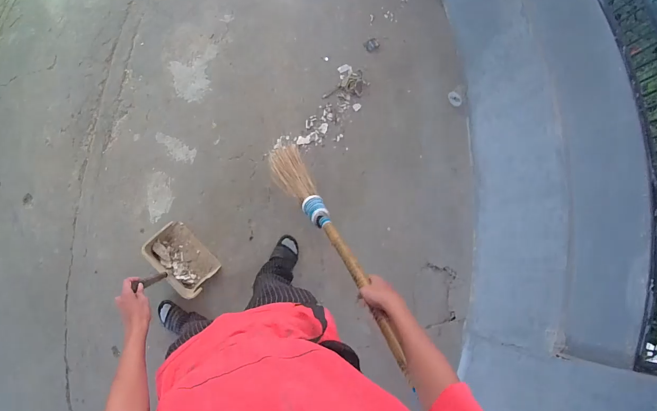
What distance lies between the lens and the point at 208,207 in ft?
4.234

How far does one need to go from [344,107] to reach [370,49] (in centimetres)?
39.8

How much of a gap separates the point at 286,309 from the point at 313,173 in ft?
3.274

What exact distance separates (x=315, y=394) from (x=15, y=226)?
1546mm

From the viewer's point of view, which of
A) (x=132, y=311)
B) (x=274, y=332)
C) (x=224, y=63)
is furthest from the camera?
(x=224, y=63)

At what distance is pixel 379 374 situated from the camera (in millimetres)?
1390

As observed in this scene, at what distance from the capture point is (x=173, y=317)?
114.3 centimetres

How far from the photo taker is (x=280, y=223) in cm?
138.8

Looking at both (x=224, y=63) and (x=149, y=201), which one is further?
(x=224, y=63)

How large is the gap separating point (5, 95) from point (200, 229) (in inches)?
52.36

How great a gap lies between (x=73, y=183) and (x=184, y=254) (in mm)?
606

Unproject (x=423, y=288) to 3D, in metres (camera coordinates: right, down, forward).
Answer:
(0.503, 0.416, 1.600)

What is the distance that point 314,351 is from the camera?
0.404 meters

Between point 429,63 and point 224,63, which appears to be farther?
point 429,63

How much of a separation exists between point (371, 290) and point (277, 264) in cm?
72.7

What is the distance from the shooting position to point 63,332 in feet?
3.357

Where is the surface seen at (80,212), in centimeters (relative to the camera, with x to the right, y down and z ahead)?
(-105.2, 3.3, 110.4)

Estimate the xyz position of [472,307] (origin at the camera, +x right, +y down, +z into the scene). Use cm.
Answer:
(79.2, 52.8, 156.3)

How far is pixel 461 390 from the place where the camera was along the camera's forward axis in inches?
12.15

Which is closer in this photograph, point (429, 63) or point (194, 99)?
point (194, 99)

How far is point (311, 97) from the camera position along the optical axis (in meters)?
1.471

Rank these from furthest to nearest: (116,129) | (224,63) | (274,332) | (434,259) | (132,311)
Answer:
(434,259) → (224,63) → (116,129) → (132,311) → (274,332)

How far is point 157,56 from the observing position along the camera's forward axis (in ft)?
4.136
